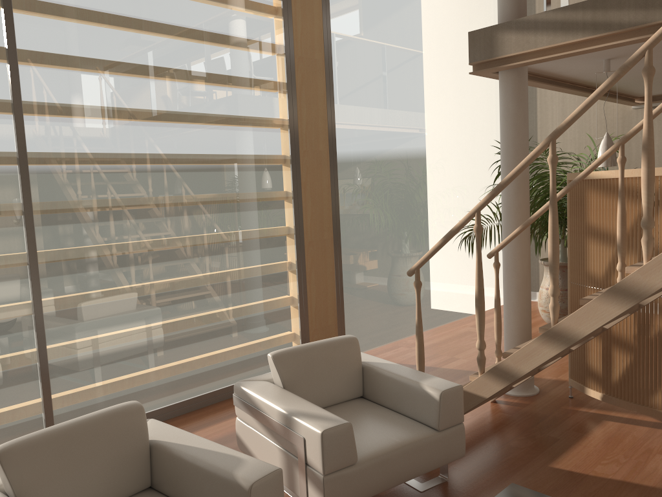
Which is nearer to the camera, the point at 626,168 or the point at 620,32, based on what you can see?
the point at 620,32

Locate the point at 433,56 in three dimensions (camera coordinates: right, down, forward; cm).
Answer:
(113, -211, 632)

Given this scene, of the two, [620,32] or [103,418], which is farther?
[620,32]

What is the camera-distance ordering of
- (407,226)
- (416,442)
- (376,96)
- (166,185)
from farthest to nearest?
(407,226), (376,96), (166,185), (416,442)

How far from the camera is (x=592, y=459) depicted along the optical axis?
10.8ft

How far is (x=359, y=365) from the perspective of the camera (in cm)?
335

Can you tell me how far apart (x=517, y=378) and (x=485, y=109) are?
4.85m

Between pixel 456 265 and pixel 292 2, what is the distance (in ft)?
11.5

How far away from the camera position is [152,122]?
4020 mm

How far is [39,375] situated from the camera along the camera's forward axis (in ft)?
11.7

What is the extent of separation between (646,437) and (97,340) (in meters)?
3.54

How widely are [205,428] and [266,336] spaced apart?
101cm

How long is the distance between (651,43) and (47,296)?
3520 mm

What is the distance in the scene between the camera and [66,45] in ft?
11.8

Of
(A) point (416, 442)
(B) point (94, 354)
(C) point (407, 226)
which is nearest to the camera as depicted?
(A) point (416, 442)

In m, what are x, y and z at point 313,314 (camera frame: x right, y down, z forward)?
(-0.16, 0.60, 5.16)

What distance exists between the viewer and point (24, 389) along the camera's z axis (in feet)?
11.6

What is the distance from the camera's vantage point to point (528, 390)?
4.33 metres

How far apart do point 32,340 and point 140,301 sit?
0.72 meters

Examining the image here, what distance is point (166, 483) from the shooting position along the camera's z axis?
2.35 metres

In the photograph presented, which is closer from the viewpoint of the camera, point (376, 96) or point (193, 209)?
point (193, 209)

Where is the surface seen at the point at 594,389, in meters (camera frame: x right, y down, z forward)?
(1.81, 0.97, 3.94)

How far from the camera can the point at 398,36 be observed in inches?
232
